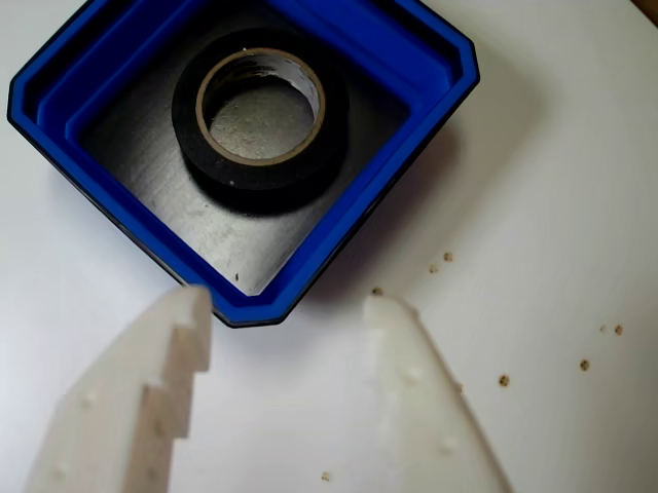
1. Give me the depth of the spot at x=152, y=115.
Approximately 16.2 centimetres.
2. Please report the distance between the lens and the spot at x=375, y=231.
The depth is 17.1 centimetres.
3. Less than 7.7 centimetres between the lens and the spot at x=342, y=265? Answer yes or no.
No.
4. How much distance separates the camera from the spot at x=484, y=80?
Estimated at 18.8 centimetres.
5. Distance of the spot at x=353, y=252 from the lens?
Maybe 16.8 centimetres.
